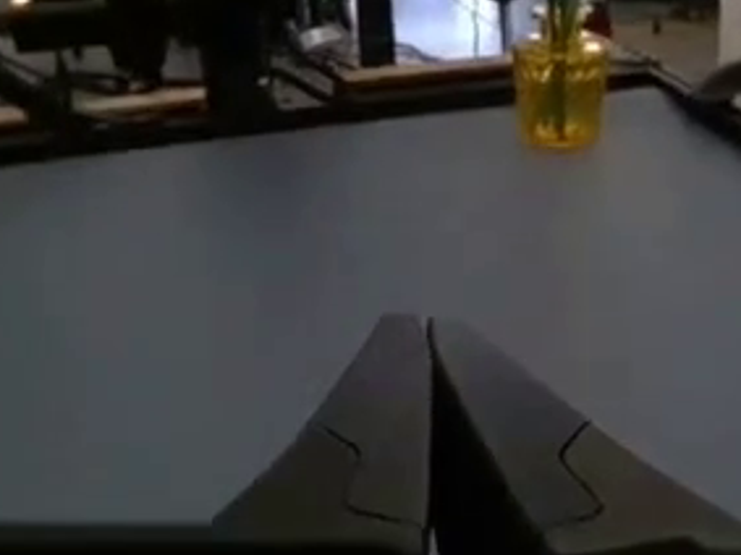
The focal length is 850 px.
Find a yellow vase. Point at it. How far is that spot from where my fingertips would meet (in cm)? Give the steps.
Where the fingertips would meet: at (429, 348), depth: about 10.9 cm
Yellow vase: at (561, 71), depth: about 62.1 cm
Ahead = object depth - fingertip depth = 62.1 - 10.9 = 51.2 cm
Right of the fingertips: about 14.6 cm
Down from the fingertips: about -11.5 cm
Total distance = sqrt(ahead^2 + right^2 + down^2) = sqrt(51.2^2 + 14.6^2 + (-11.5)^2) = 54.5 cm
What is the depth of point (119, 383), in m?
0.410
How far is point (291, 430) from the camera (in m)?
0.366
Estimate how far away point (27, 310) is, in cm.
48.3
